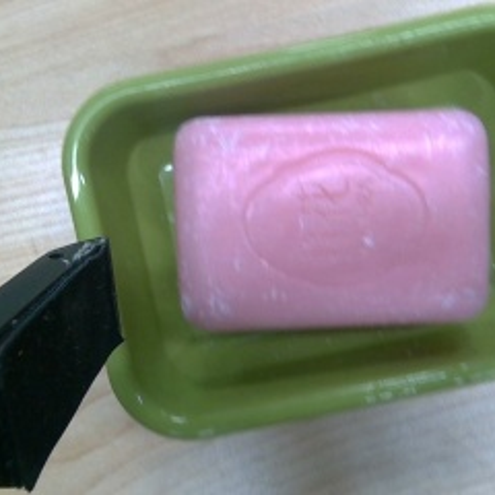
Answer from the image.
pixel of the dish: <95, 155>
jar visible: N
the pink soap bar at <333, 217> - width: 5.0 centimetres
